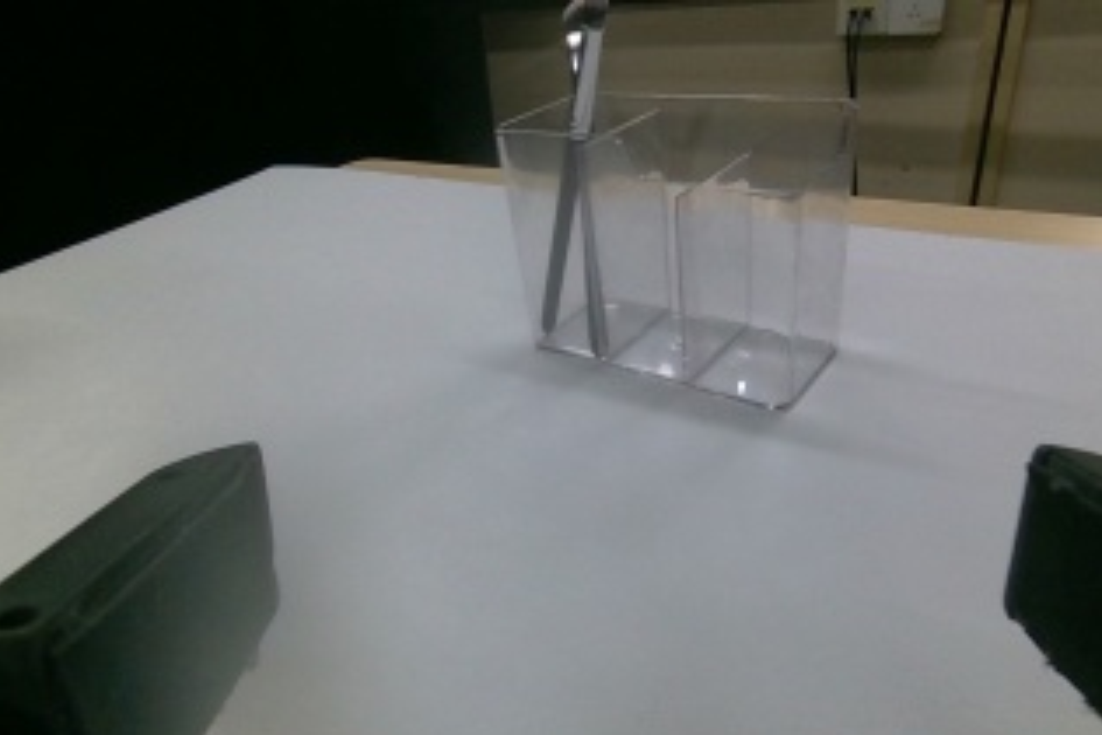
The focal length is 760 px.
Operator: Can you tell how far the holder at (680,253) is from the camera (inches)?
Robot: About 11 in from the camera.
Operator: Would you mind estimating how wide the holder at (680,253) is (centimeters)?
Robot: That'd be about 13 cm.
